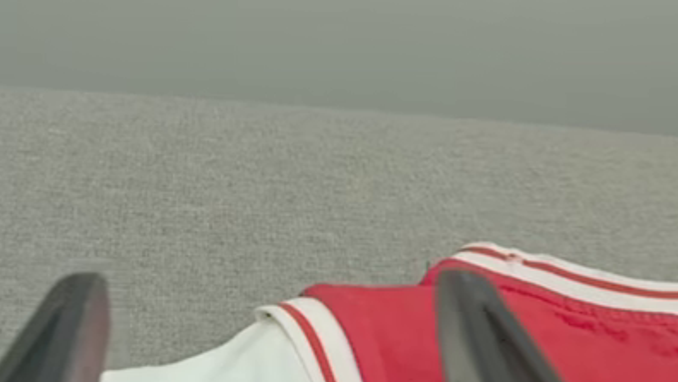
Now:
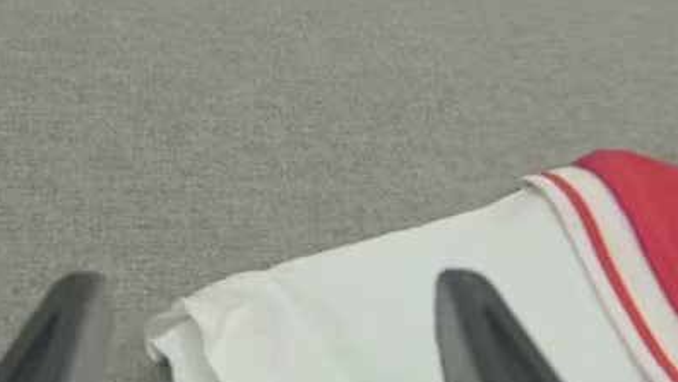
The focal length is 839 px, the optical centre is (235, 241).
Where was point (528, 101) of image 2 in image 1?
[542, 241]
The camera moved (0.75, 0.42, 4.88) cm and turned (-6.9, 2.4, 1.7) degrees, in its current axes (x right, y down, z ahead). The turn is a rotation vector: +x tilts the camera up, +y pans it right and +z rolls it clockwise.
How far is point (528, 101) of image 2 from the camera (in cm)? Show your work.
In image 1: (542, 241)
Lens distortion: small
Without the rotation = (542, 241) rotated by (6.9, -2.4, -1.7) degrees = (503, 132)
Shift in y = 132 - 101 = 31 px
Pixels from centre = 132 - 241 = -109 px
Depth = (focal length * move down - pixels from centre * move ahead) / shift = (839 * 0.42 - (-109) * 4.88) / 31 = (352.38 - (-531.92)) / 31 = 884.3 / 31 = 28.5 cm
